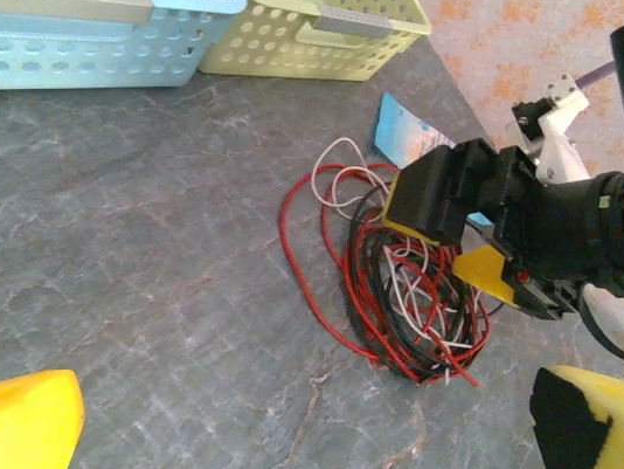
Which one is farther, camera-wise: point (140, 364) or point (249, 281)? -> point (249, 281)
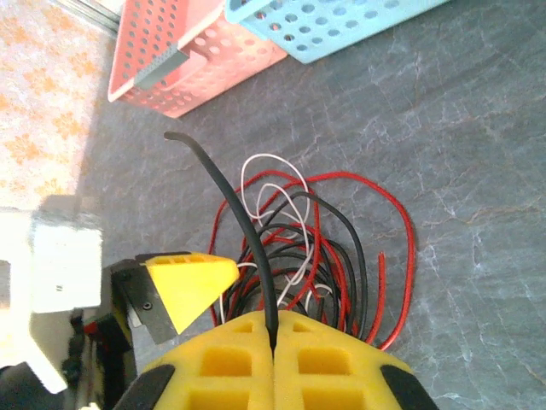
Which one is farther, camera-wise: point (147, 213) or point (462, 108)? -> point (147, 213)
